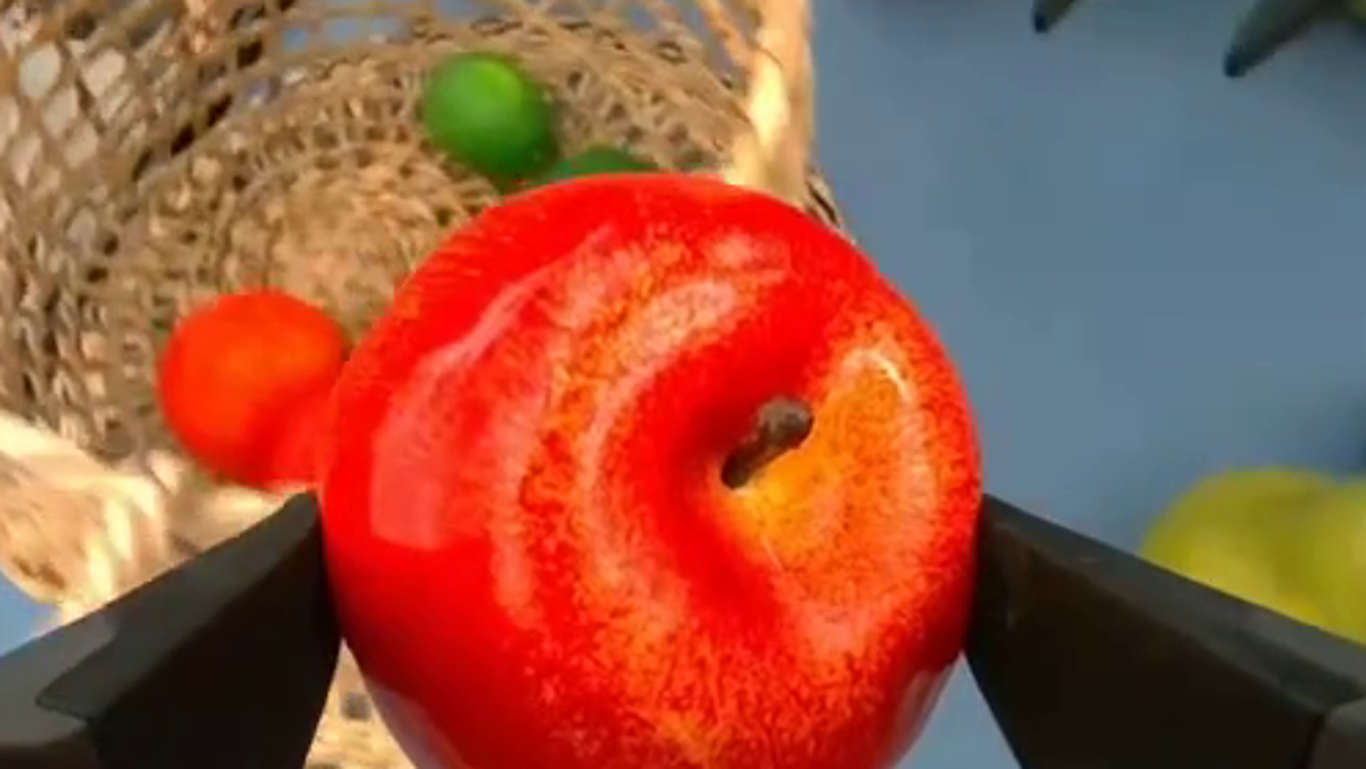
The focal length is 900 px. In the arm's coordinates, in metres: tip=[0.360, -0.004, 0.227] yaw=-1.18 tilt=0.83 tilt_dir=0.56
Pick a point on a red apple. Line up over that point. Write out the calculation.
Red apple: at (654, 511)
Going straight down, the gripper lands at: (660, 537)
Error right in the picture ≈ 0.002 m
Error up in the picture ≈ -0.005 m (as if seen from straight overhead; perspective puts the point's pixel above the landing spot)
Picture right, in the arm's axes = (cos(yaw), sin(yaw)) = (cos(-1.18), sin(-1.18)) = (0.381, -0.925)
Picture up, in the arm's axes = (-sin(yaw), cos(yaw)) = (0.925, 0.381)
Move = error right × picture right + error up × picture up = 0.002 × (0.381, -0.925) + (-0.005) × (0.925, 0.381) = (-0.004, -0.004) m
New position = tip + move = (0.360, -0.004) + (-0.004, -0.004) = (0.356, -0.008) m
Length of the move = √((-0.004)² + (-0.004)²) = 0.006 m
Lined up before the move (within 0.02 m)? 0.006 < 0.02, so yes
